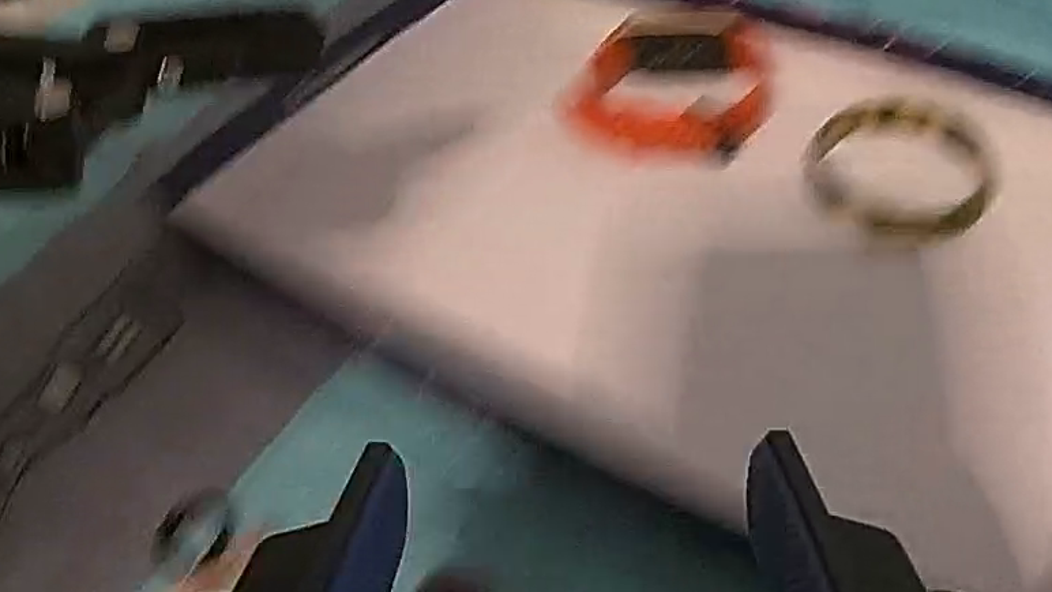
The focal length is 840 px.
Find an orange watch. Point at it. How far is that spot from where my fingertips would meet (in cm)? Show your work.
Where the fingertips would meet: at (579, 484), depth ≈ 12.9 cm
Orange watch: at (662, 45), depth ≈ 30.1 cm
Ahead = object depth - fingertip depth = 30.1 - 12.9 = 17.2 cm
Right of the fingertips ≈ 3.2 cm
Down from the fingertips ≈ -11.3 cm
Straight-line distance = √(ahead² + right² + down²) = √(17.2² + 3.2² + (-11.3)²) = 20.8 cm
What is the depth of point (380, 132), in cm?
31.3
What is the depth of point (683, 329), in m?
0.228
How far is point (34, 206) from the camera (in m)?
0.322
